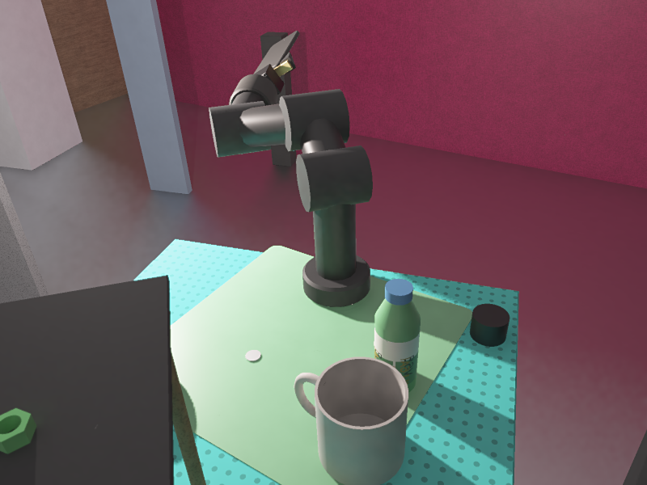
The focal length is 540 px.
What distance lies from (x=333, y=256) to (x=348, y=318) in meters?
0.090

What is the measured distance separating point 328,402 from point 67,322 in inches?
11.67

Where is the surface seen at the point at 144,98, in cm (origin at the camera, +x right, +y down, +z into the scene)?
(-88.1, -71.0, 265.1)

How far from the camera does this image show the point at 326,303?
2.520 feet

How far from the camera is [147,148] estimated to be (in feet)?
9.216

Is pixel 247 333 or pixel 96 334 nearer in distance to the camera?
pixel 96 334

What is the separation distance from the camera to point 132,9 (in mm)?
2420

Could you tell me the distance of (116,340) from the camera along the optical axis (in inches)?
13.98

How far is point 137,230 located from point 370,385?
2.231m

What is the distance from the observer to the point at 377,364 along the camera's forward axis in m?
0.561

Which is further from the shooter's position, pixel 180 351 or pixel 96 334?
pixel 180 351

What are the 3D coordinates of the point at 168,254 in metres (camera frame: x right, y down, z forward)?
(-0.261, 0.020, 0.910)

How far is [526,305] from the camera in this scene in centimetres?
202.3

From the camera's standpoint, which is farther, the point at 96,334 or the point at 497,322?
the point at 497,322

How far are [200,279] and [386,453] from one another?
44.0 centimetres

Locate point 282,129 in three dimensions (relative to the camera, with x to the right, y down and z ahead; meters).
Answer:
(-0.058, -0.160, 0.763)

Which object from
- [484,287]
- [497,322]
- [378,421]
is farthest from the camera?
[484,287]

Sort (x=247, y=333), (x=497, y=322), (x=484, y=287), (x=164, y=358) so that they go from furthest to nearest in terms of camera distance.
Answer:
(x=484, y=287), (x=247, y=333), (x=497, y=322), (x=164, y=358)

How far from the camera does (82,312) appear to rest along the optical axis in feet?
1.250

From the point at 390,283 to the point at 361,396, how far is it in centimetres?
12.9

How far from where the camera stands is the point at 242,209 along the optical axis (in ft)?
8.954

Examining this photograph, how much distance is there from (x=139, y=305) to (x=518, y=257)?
2127 millimetres

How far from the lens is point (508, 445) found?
22.54 inches
